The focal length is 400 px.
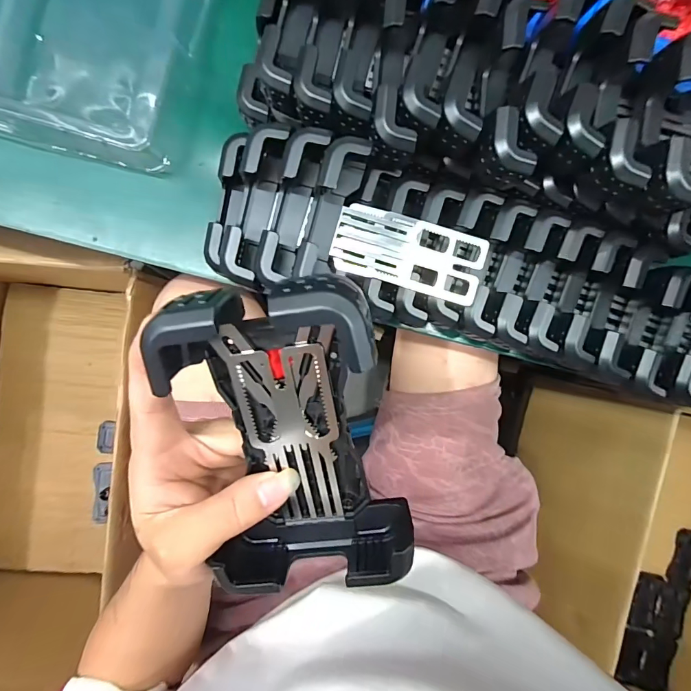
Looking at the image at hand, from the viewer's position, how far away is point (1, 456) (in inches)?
30.79

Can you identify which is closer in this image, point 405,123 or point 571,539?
point 405,123

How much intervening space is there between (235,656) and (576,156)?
42.4 cm

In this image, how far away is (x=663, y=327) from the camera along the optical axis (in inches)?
12.00

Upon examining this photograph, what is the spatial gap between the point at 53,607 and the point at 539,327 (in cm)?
96.8

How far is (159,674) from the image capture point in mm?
312

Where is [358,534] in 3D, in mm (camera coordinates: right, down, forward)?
(7, 98, 210)

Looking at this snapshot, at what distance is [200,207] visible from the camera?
30.9 centimetres

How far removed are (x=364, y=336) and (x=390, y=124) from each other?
14.8 cm

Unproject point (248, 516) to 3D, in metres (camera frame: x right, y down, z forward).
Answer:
(-0.046, 0.080, 0.190)

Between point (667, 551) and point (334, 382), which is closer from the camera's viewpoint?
point (334, 382)

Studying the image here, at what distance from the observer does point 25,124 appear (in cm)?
27.9

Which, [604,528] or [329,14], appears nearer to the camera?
[329,14]

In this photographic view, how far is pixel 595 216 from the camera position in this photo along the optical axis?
0.280 meters

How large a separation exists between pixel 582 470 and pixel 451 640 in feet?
1.319

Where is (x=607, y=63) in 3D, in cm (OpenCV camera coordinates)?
(15.8, -17.0, 24.3)

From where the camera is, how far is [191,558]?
0.613 ft

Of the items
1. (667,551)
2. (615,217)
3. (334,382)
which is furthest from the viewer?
(667,551)

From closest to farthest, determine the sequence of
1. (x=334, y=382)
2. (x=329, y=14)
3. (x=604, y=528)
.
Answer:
(x=334, y=382)
(x=329, y=14)
(x=604, y=528)

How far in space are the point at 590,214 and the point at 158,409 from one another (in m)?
0.298

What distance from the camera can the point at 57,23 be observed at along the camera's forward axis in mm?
300

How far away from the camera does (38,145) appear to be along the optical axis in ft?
0.948

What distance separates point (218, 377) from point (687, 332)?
1.137 feet
